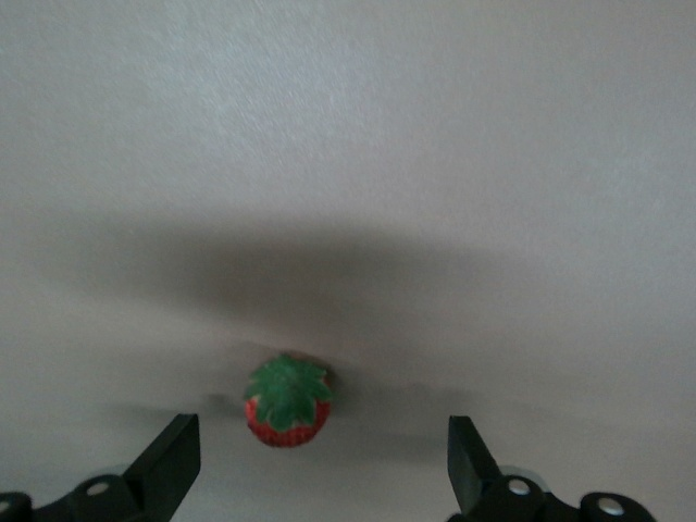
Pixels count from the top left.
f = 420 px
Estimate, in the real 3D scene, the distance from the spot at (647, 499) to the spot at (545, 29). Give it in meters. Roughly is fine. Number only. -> 0.22
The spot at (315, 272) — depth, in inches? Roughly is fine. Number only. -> 6
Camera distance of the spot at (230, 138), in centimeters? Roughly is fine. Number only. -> 15
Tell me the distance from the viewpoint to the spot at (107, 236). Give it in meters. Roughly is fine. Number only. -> 0.15
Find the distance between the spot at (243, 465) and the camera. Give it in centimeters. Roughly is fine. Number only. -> 17
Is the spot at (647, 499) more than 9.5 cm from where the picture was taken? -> yes
